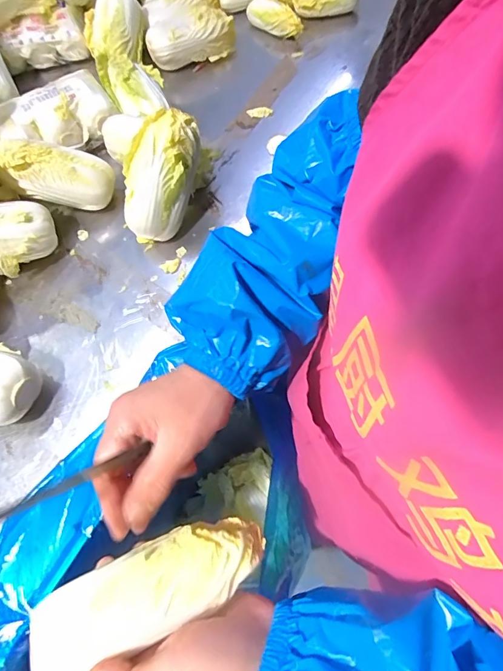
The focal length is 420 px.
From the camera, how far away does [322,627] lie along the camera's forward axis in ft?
0.838

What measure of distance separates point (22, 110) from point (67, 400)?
436 mm

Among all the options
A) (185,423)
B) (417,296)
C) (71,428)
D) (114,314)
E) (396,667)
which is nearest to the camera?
(417,296)

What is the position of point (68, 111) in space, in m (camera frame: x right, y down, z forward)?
(-0.274, -0.339, 0.609)

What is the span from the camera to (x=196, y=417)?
0.292m

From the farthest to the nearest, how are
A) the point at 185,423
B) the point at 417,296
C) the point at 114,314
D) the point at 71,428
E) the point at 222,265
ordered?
the point at 114,314, the point at 71,428, the point at 222,265, the point at 185,423, the point at 417,296

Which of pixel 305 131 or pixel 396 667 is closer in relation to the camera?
pixel 396 667

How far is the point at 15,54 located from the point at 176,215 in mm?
488

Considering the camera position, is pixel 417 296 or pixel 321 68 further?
pixel 321 68

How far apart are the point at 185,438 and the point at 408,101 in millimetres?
236

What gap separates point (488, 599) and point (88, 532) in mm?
372

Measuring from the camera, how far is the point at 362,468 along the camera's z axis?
289 mm

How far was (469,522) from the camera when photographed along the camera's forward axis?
0.167 meters

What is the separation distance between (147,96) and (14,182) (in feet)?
0.811

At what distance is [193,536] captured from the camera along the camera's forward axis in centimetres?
31.3

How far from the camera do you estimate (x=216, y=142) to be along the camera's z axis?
63.2 centimetres

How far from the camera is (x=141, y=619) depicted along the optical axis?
0.928ft

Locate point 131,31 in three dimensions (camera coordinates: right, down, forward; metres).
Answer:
(-0.208, -0.530, 0.684)

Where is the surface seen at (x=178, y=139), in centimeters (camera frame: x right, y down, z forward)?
(-8.9, -24.3, 49.5)

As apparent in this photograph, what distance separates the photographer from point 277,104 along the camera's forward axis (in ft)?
2.205

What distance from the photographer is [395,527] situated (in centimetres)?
27.4

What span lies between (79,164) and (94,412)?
330mm

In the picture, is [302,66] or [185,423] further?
[302,66]
